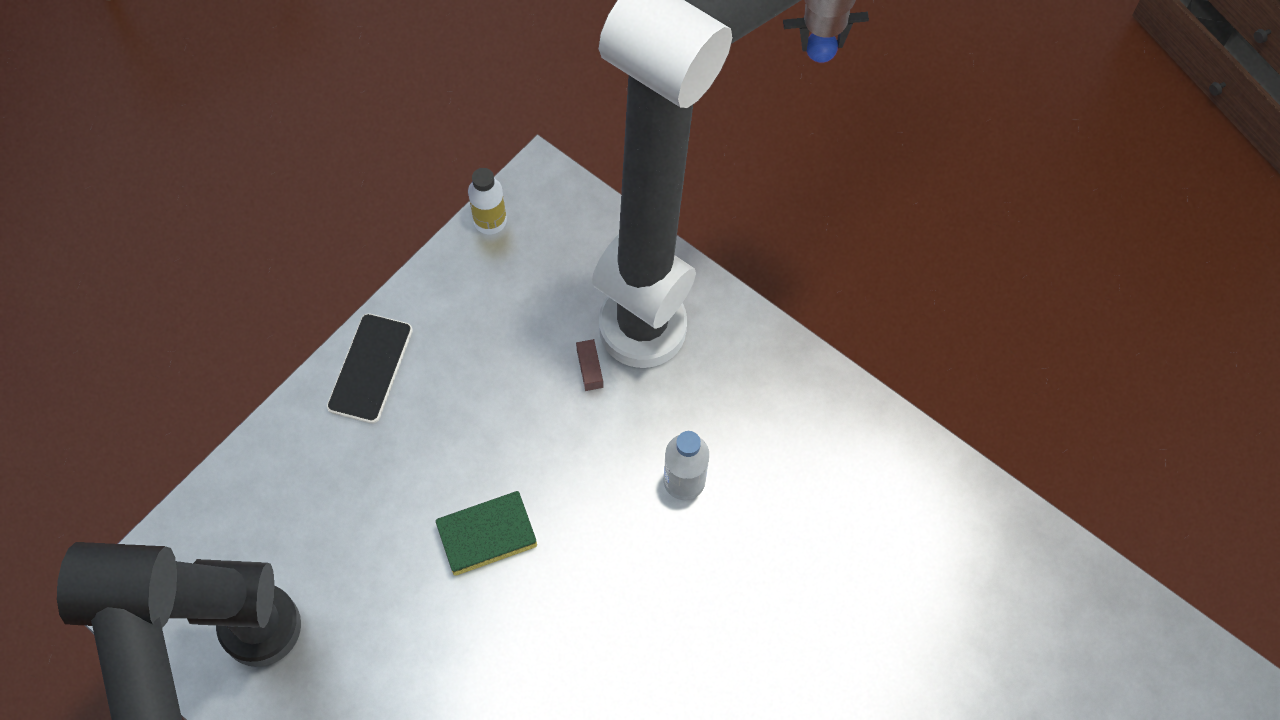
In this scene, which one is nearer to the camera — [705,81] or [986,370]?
[705,81]

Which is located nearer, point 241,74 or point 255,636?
point 255,636

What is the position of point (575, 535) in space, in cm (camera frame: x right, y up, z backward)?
(-8.4, -22.9, -188.1)

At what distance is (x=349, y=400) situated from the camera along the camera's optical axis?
6.395 ft

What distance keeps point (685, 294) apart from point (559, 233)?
270 mm

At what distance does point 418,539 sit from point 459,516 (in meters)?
0.064

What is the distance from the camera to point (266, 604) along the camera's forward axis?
1.685 m

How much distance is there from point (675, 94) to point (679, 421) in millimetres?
624

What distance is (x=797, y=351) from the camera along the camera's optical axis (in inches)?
78.53

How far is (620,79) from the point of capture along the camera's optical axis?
3.004 meters

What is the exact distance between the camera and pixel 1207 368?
2.737m

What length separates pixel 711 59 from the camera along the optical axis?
1448 millimetres

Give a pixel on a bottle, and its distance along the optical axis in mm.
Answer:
[686, 466], 1807 mm

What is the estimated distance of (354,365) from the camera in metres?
1.971

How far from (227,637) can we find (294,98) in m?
1.497

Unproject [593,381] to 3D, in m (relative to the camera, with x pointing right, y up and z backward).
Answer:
(-0.063, -0.029, -1.946)

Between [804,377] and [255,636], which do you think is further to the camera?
[804,377]

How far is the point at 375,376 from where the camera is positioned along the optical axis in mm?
1964
